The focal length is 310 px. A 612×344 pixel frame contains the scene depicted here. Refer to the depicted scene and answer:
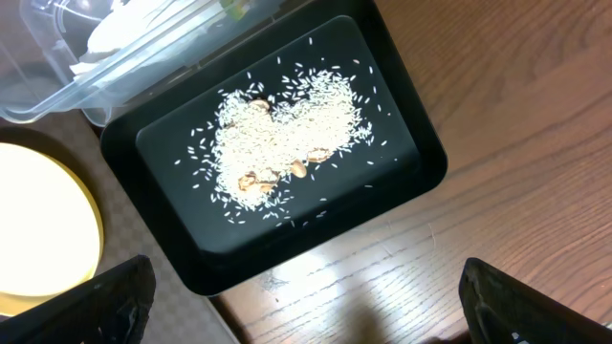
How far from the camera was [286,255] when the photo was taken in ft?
1.010

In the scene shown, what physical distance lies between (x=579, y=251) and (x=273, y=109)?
0.347 m

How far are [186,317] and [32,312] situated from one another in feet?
1.065

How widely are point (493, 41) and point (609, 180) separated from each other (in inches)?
7.18

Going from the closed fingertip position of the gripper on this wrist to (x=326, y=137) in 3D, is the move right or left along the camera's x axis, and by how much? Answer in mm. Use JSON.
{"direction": "right", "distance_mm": 23}

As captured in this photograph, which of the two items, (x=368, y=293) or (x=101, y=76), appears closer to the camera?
(x=101, y=76)

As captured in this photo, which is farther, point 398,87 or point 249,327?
point 249,327

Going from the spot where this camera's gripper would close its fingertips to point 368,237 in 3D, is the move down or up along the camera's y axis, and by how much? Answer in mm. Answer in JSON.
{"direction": "down", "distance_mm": 35}

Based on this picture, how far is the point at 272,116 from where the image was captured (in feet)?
0.992

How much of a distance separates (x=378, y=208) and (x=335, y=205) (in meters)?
0.043

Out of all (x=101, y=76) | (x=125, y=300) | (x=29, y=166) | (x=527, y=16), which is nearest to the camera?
(x=125, y=300)

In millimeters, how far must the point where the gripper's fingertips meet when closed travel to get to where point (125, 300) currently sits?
49

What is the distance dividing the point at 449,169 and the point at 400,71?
11.4 cm

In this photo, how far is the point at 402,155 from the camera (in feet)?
1.003

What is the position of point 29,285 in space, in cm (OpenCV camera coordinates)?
(-30.7, 12.8, 34.4)

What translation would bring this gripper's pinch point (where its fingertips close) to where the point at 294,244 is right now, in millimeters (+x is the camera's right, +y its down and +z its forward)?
(-9, 40, 221)

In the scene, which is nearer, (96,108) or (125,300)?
(125,300)

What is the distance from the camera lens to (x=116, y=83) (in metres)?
0.286

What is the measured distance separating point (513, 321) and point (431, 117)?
10.08 inches

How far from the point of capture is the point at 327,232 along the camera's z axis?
1.007ft

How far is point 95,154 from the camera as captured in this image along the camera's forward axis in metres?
0.317

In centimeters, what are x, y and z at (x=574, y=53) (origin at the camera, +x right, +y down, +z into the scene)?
(25.3, -10.9, 28.6)

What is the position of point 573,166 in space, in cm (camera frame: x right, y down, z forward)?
(26.8, -0.4, 30.5)

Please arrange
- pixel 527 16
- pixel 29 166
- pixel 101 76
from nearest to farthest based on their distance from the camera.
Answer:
pixel 101 76 → pixel 527 16 → pixel 29 166

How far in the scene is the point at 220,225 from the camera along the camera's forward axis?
326mm

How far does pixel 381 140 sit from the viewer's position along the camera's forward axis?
30.4cm

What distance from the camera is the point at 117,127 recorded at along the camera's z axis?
0.285m
